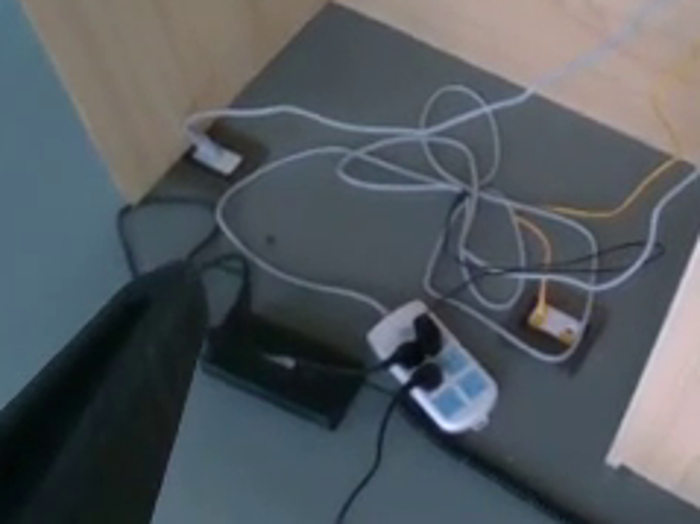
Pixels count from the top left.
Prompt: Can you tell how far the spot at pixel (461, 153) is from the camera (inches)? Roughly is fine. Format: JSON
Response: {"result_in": 51}

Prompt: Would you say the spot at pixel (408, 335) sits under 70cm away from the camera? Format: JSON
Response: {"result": false}

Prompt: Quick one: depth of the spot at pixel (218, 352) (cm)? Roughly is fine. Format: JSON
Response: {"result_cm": 116}

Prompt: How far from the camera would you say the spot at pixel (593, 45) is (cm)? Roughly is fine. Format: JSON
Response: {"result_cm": 121}

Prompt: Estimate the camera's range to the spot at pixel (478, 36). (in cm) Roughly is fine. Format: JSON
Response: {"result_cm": 132}

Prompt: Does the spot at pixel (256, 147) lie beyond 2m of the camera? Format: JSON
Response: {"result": false}

